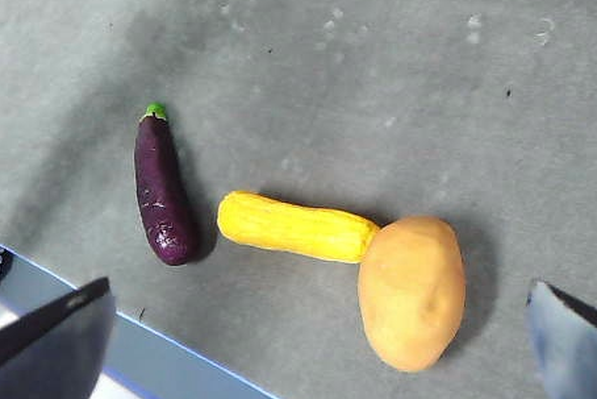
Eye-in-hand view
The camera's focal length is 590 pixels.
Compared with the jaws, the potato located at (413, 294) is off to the right.
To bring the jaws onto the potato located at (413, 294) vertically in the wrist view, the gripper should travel one hundred eight millimetres down.
